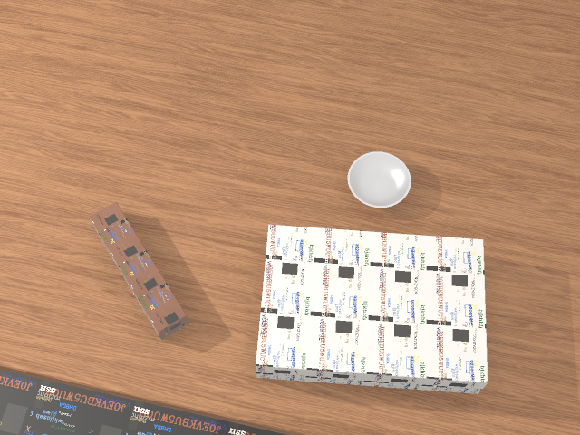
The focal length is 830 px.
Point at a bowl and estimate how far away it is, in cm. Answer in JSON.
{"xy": [379, 179], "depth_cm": 125.3}
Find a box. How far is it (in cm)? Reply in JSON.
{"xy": [139, 271], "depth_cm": 115.0}
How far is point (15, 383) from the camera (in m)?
1.99
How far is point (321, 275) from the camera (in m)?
1.12
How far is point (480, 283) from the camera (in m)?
1.12
